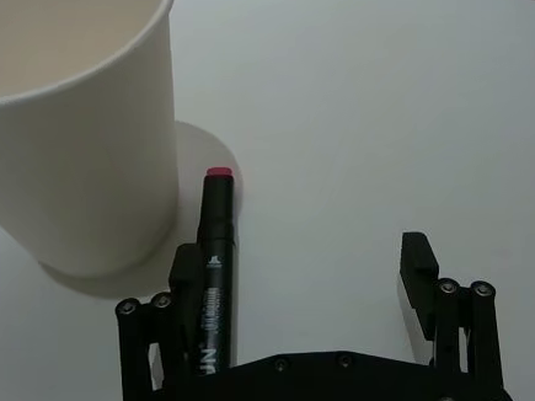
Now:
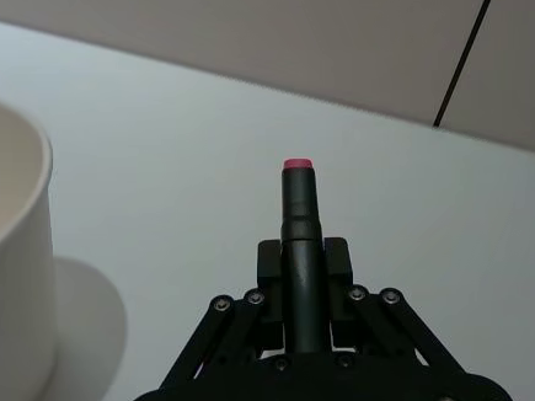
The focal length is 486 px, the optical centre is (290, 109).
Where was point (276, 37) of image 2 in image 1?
out of view
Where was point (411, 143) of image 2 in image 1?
[534, 23]
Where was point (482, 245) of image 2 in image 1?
out of view
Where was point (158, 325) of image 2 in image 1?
[272, 186]
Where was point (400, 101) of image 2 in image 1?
out of view
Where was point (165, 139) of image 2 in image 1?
[270, 18]
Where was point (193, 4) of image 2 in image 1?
out of view
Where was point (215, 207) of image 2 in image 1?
[324, 82]
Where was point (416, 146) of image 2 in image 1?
out of view
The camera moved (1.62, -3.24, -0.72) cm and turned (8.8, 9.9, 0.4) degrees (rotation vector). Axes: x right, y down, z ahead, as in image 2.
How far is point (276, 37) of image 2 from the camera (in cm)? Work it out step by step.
Same point in image 1: out of view, so can't triangulate
Depth ≈ 38.2 cm
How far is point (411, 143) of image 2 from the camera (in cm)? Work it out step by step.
Same point in image 1: (534, 23)
Lens distortion: small
With the camera's turn undone = (534, 23) rotated by (-8.8, -9.9, -0.4) degrees = (433, 101)
Shift in y = 101 - 143 = -42 px
Pixels from centre = 101 - 109 = -8 px
Depth = (focal length × move down - pixels from centre × move ahead) / shift = (486 × (-3.24) - (-8) × (-0.72)) / (-42) = (-1574.64 - 5.76) / (-42) = -1580.4 / (-42) = 37.6 cm
